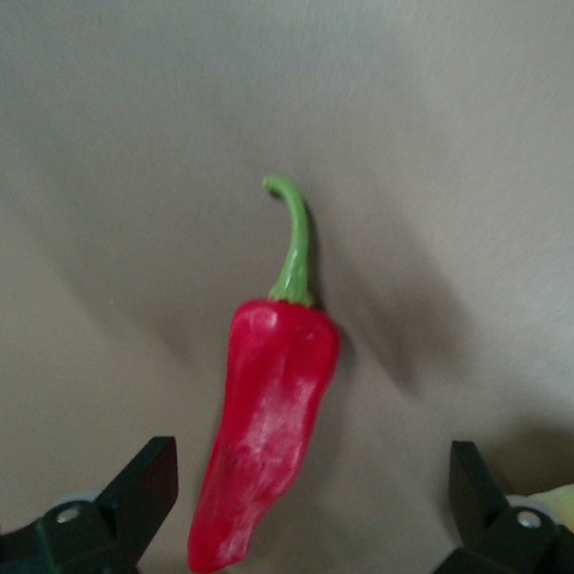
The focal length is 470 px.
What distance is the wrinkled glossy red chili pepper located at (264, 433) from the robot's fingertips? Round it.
0.02m
